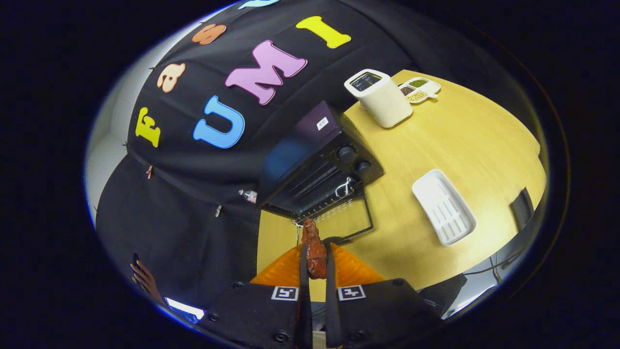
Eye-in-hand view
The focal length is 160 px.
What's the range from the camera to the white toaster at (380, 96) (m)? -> It's roughly 0.328 m from the lens.
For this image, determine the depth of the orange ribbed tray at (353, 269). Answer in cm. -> About 9.1 cm from the camera.
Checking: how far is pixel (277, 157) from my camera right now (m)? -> 0.462 m from the camera.
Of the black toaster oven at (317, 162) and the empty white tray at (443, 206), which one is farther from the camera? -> The black toaster oven.
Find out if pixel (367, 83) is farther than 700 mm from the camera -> no
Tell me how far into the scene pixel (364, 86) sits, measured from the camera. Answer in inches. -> Approximately 14.1 in.
